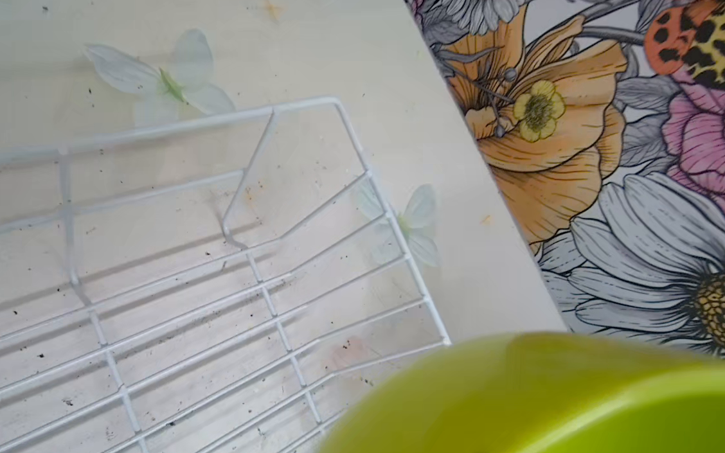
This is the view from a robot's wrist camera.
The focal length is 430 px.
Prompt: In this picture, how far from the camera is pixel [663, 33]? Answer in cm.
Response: ~48.9 centimeters.

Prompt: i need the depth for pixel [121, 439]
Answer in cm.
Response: ~23.5 centimeters.

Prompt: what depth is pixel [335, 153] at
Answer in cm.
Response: ~42.1 centimeters.

